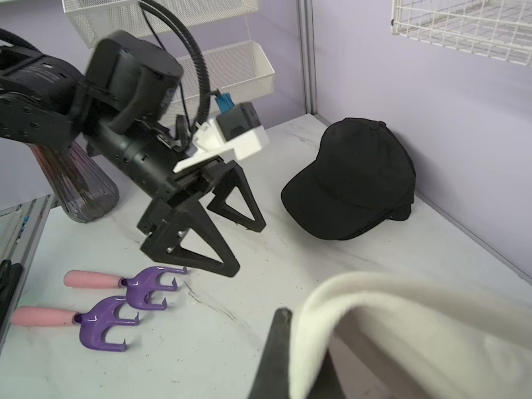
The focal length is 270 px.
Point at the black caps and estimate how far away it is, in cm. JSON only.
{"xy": [354, 180], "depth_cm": 44.7}
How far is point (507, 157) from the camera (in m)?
0.379
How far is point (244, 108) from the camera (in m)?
0.240
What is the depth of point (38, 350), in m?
0.386
